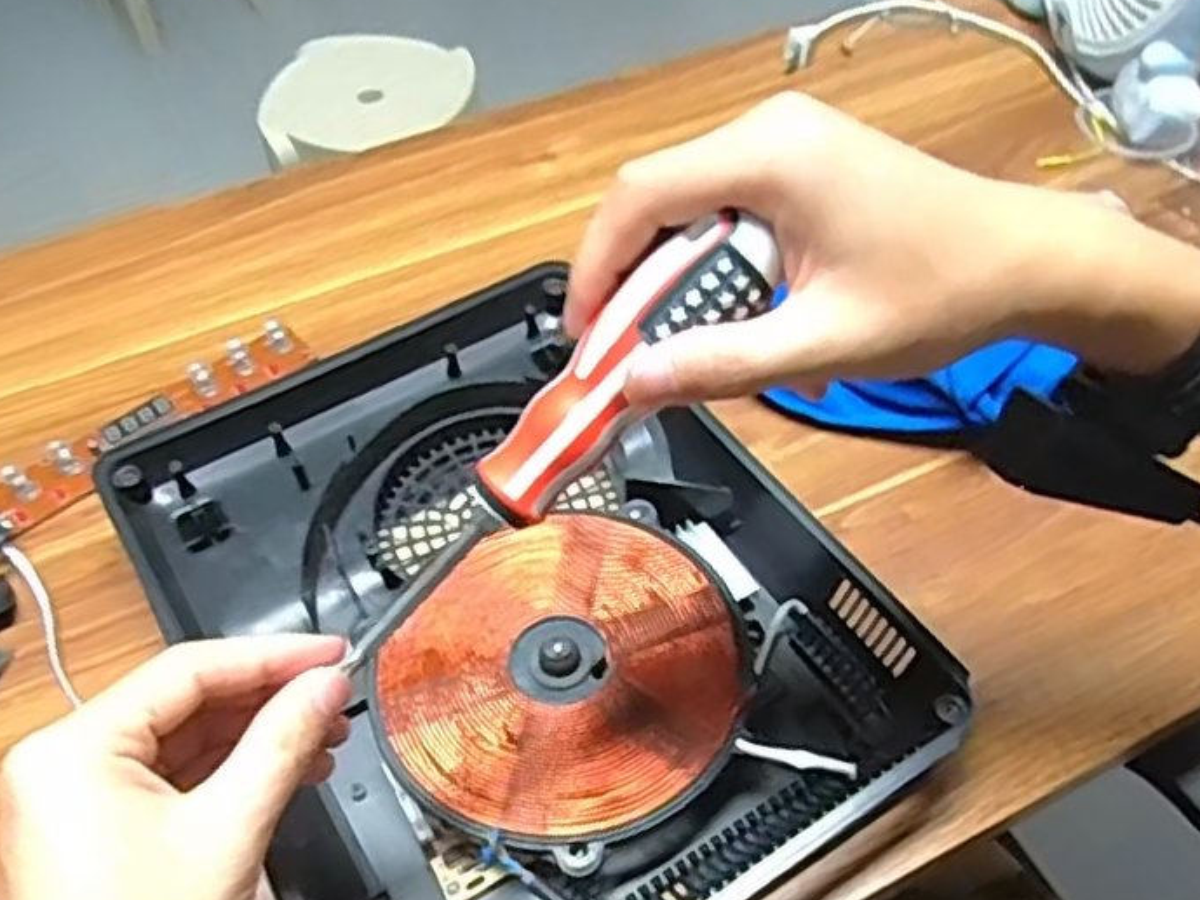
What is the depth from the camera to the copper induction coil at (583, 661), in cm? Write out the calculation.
Edge pixels: (371, 681), (750, 681)
True span across the line of sight ~ 15.9 cm
Span in the image = 750 - 371 = 379 px
Focal length ~ 1030 px
Distance = focal length * true span / span in the image = 1030 * 15.9 / 379 = 43.2 cm
